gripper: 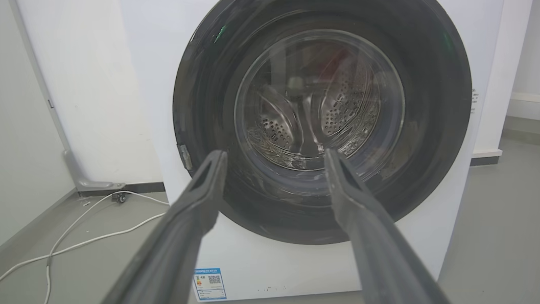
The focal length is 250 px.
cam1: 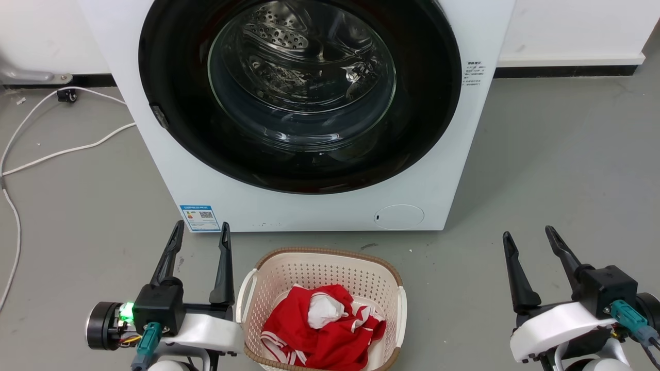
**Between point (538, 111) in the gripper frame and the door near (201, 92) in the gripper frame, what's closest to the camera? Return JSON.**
{"estimate": "door near (201, 92) in the gripper frame"}

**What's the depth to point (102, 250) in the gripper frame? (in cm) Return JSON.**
{"estimate_cm": 88.7}

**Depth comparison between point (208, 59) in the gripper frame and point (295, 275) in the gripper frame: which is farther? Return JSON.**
{"estimate": "point (295, 275) in the gripper frame"}

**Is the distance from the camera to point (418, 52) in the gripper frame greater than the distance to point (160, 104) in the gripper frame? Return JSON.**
{"estimate": false}

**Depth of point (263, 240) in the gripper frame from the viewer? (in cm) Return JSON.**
{"estimate_cm": 55.0}

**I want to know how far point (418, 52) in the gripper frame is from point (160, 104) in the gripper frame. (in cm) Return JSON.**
{"estimate_cm": 42.5}

